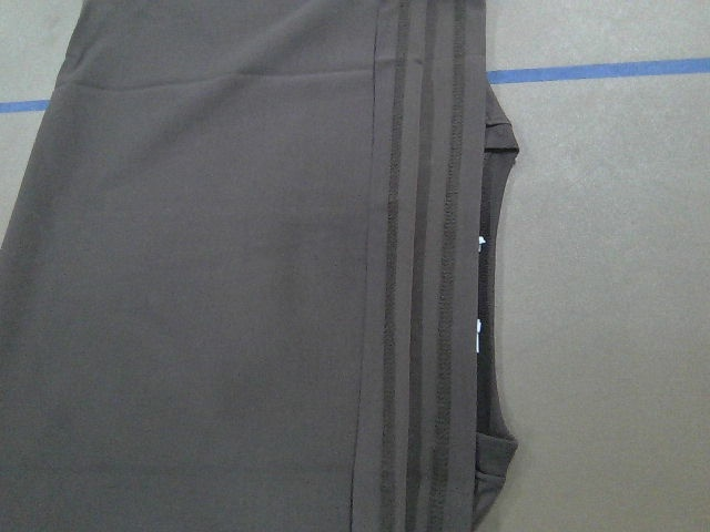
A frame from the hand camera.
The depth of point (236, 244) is 33.5 centimeters.
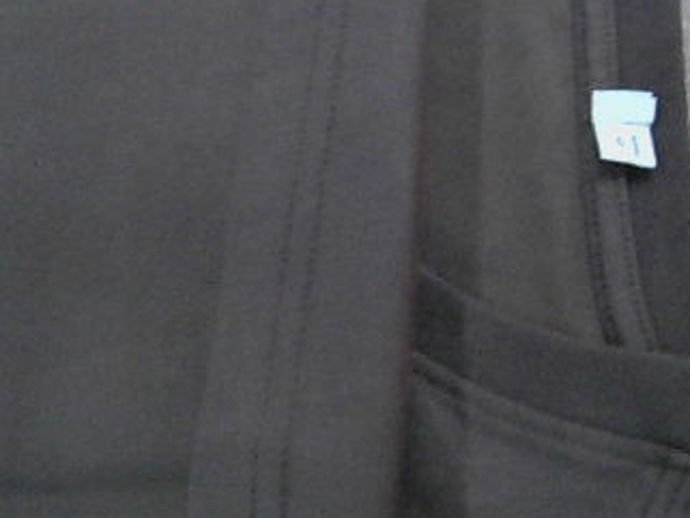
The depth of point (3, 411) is 21.0 centimeters.
